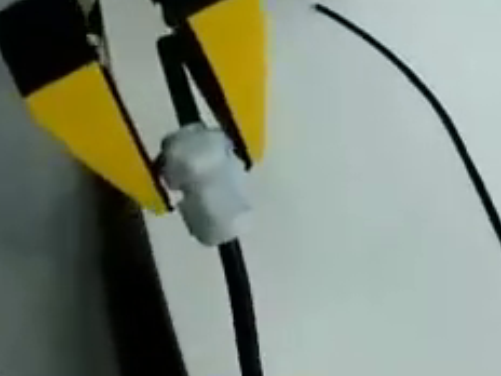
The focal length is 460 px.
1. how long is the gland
3.3 centimetres.
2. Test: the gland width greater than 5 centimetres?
No.
